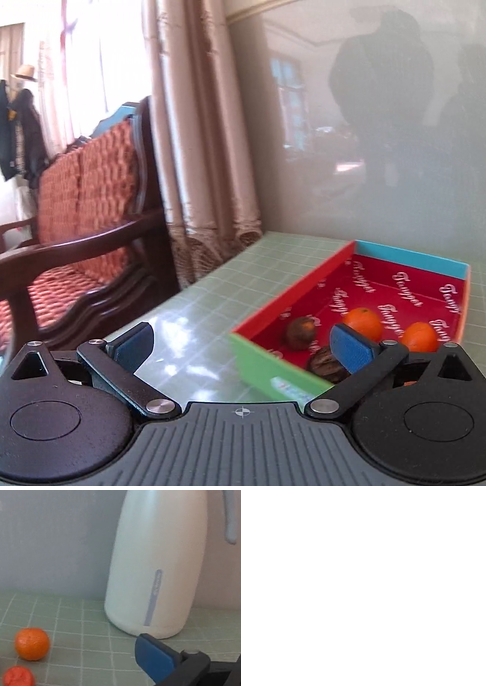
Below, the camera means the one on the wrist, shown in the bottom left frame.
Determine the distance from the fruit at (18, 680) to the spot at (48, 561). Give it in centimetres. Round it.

roughly 26 centimetres

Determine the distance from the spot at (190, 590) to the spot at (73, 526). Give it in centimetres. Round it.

roughly 22 centimetres

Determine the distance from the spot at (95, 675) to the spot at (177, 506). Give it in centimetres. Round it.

roughly 22 centimetres

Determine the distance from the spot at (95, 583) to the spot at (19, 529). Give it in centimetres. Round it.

roughly 17 centimetres

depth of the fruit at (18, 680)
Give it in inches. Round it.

roughly 9 inches

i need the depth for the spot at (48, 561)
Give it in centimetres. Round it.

roughly 46 centimetres

